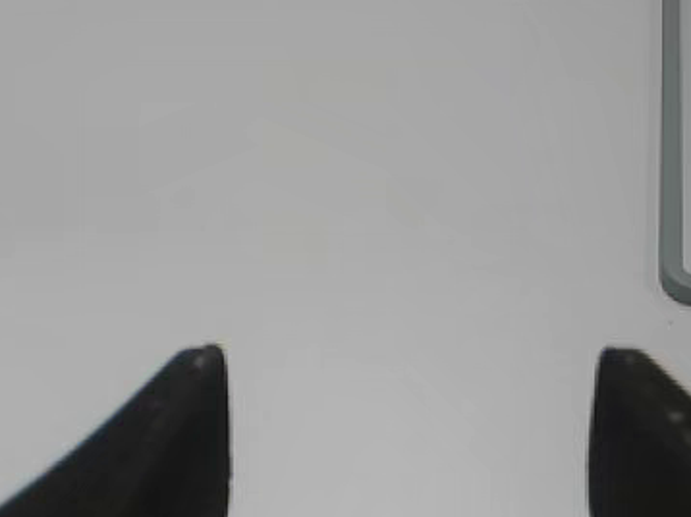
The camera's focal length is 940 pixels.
Along the viewing direction, how far away is the spot at (234, 18)? Answer: ~20 in
If you measured from the camera, would the spot at (672, 56) or the spot at (568, 338) be closer? Answer: the spot at (568, 338)
Of the spot at (516, 427) and the spot at (8, 130), which sits deeper in the scene? Answer: the spot at (8, 130)
Identify the one closer to the camera: the spot at (668, 487) or the spot at (331, 442). Answer: the spot at (668, 487)
